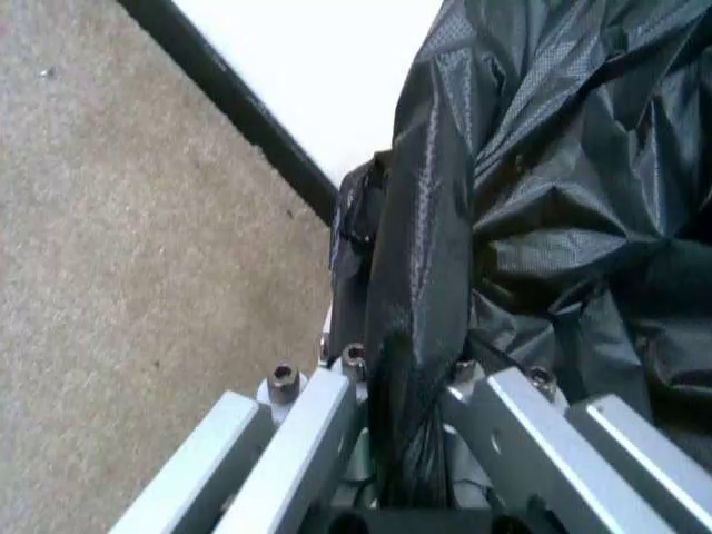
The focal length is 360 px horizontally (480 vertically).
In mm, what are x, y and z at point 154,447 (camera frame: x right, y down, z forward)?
(-186, 123, 330)

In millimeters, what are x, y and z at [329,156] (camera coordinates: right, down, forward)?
(-32, -109, 460)

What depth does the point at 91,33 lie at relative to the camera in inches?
16.24

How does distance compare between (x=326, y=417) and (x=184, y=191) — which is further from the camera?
(x=184, y=191)

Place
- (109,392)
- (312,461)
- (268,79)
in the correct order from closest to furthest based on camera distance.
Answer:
(312,461), (109,392), (268,79)

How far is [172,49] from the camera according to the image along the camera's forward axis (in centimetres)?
45.3

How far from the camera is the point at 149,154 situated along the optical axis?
0.409 metres

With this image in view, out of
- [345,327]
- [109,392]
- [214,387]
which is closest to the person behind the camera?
[345,327]

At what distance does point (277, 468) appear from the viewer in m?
0.065

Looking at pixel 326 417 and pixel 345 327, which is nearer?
pixel 326 417

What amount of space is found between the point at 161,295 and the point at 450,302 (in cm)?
36.0

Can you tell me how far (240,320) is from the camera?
0.413 meters

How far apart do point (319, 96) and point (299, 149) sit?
0.229ft

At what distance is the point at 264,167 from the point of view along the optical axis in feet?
1.614

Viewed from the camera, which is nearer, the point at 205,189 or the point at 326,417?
the point at 326,417

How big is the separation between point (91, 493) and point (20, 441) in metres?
0.061

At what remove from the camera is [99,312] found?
337 mm

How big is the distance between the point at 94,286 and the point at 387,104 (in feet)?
1.067

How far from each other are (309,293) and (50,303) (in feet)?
0.869

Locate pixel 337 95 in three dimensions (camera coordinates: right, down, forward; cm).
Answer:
(-1.9, -15.0, 40.9)

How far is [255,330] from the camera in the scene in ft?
1.373

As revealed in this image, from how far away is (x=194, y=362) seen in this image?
0.371 metres

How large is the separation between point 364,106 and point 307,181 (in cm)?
12.5
